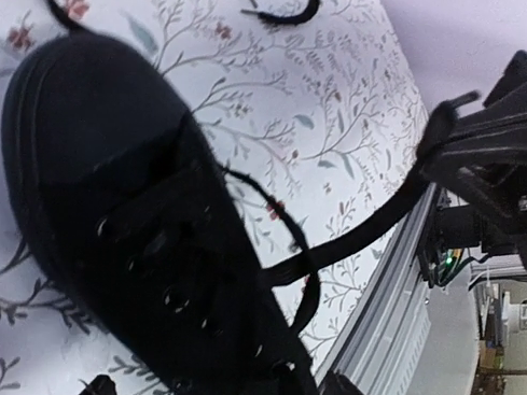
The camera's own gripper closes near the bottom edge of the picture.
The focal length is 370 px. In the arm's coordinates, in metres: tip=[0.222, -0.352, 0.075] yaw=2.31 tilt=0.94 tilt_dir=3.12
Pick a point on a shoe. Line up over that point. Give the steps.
Shoe: at (126, 213)
Where the gripper would land: (146, 366)
Offset right in the picture: about -0.014 m
Offset up in the picture: about 0.053 m
Picture right, in the arm's axes = (cos(yaw), sin(yaw)) = (cos(2.31), sin(2.31)) = (-0.674, 0.739)
Picture up, in the arm's axes = (-sin(yaw), cos(yaw)) = (-0.739, -0.674)
Move = offset right * picture right + offset up * picture up = -0.014 * (-0.674, 0.739) + 0.053 * (-0.739, -0.674) = (-0.030, -0.046) m
Goal = tip + move = (0.222, -0.352) + (-0.030, -0.046) = (0.192, -0.398) m
Distance to move = sqrt((-0.030)^2 + (-0.046)^2) = 0.055 m
Lined up already (within 0.02 m)? 0.055 >= 0.02, so no
